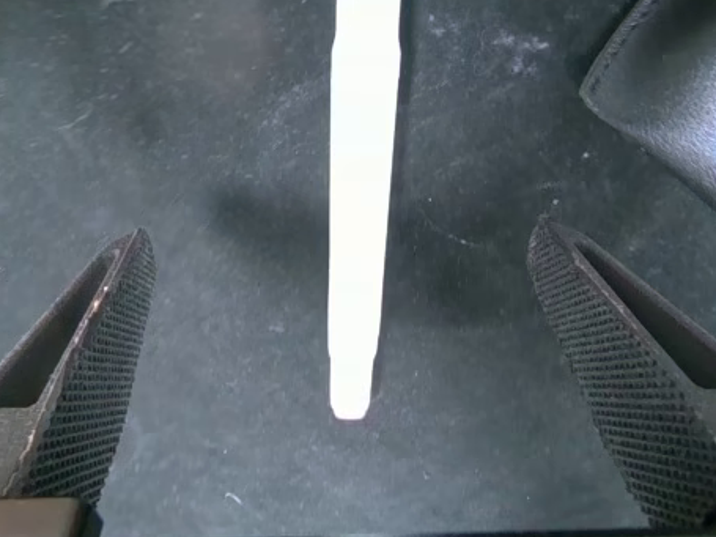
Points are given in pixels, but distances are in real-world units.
<question>How much distance lies between pixel (65, 11) and pixel (301, 328), point to point?</question>
<answer>Looks like 11.5 cm.</answer>
<question>the depth at pixel (606, 25)?</question>
<answer>It's roughly 12.8 cm from the lens.</answer>
<question>how much deeper in the frame is pixel (502, 484) than pixel (5, 353)</question>
<answer>About 5.1 cm further away.</answer>
<question>In three-dimensional space, how far apart are pixel (502, 484) and pixel (5, 353)?</question>
<answer>About 20.6 cm.</answer>
